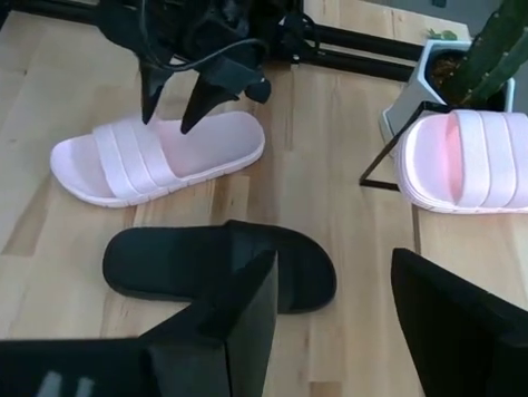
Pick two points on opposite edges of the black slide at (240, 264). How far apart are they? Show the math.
Real span: about 25.5 cm
Edges: (106, 251), (335, 274)
Apparent span = sqrt((335 - 106)^2 + (274 - 251)^2) = 230 px
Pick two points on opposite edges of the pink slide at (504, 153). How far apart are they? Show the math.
Real span: about 9.4 cm
Edges: (504, 211), (505, 112)
Apparent span = sqrt((505 - 504)^2 + (211 - 112)^2) = 99 px
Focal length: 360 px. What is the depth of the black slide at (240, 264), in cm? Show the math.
Depth = focal length * real span / apparent span = 360 * 25.5 / 230 = 39.9 cm
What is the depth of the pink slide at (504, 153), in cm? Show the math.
Depth = focal length * real span / apparent span = 360 * 9.4 / 99 = 34.2 cm
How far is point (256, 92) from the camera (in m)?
0.410
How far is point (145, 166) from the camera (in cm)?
40.7
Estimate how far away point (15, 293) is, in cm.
37.5
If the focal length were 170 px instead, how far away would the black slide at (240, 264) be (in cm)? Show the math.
Depth = focal length * real span / apparent span = 170 * 25.5 / 230 = 18.8 cm
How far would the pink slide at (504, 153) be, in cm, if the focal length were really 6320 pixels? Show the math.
Depth = focal length * real span / apparent span = 6320 * 9.4 / 99 = 600.1 cm
